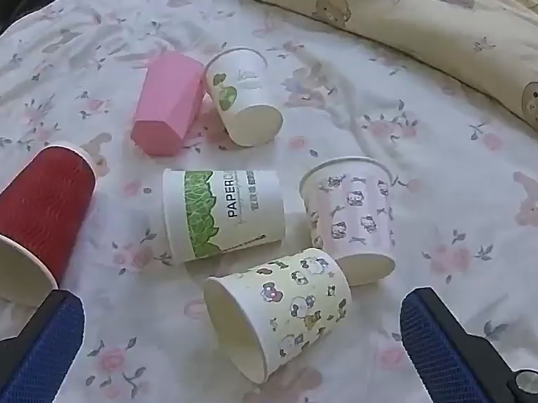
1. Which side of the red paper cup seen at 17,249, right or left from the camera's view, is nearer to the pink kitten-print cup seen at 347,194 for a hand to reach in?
Right.
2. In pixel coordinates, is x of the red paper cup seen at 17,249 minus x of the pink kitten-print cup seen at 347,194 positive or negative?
Negative.
